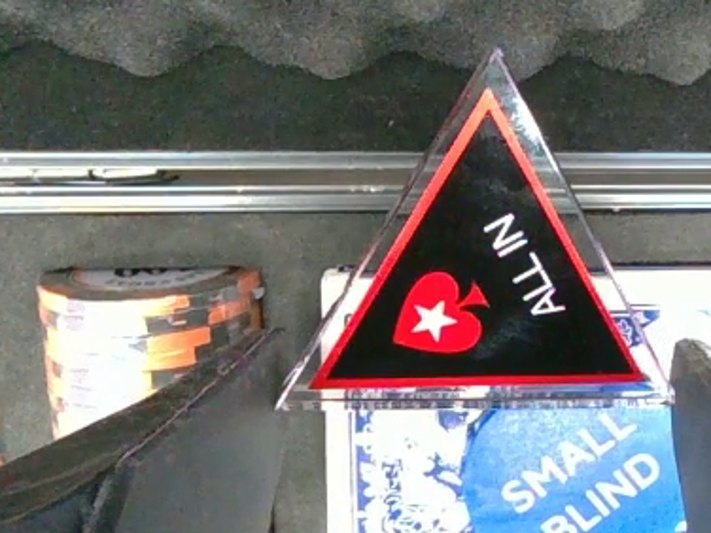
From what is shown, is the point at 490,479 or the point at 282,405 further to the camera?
the point at 490,479

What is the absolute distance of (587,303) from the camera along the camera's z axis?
5.25 inches

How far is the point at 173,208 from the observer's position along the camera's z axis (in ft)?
0.524

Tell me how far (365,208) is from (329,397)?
1.42 inches

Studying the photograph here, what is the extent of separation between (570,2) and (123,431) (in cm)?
9.5

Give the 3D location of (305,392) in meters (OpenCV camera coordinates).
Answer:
(-0.007, 0.019, 0.130)

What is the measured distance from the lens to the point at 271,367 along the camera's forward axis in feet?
0.424

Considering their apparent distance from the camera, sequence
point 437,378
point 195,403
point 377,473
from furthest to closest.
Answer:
point 377,473 > point 437,378 > point 195,403

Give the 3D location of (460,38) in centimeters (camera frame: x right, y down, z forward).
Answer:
(1.9, -4.1, 14.3)

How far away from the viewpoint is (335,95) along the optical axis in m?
0.151

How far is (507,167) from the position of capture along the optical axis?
0.129 meters

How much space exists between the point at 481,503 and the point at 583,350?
0.127 ft

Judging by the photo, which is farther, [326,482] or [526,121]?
[326,482]

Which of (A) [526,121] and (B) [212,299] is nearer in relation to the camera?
(A) [526,121]

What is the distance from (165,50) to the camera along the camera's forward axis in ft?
0.483

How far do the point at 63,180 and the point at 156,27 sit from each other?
3.4 cm

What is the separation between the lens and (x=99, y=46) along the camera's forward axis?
150mm

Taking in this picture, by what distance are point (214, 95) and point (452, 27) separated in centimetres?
4.4

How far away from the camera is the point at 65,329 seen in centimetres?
15.4

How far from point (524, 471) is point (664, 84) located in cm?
7.8

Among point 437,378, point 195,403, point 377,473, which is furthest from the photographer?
point 377,473

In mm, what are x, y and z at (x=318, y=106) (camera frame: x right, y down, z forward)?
(-6, -29, 150)

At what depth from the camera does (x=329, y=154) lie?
148 mm
